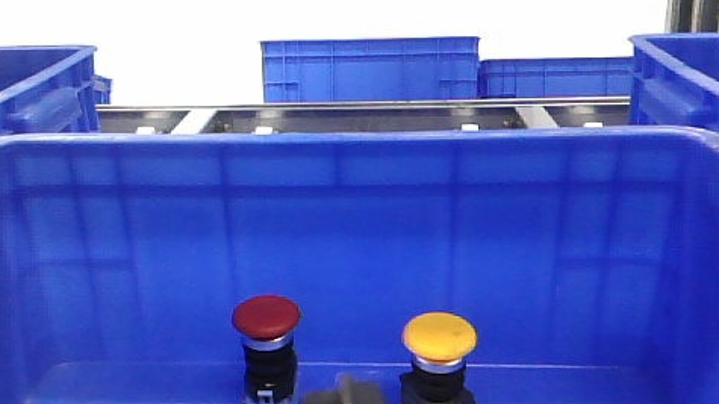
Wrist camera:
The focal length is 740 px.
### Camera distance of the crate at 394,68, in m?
1.309 meters

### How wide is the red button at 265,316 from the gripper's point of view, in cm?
3.6 centimeters

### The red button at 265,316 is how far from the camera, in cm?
40.3 centimeters

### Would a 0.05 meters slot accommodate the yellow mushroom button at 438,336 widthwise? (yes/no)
yes

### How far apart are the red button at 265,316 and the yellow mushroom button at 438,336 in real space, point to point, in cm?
9.4 centimeters

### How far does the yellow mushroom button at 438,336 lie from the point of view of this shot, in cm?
38.1 centimeters

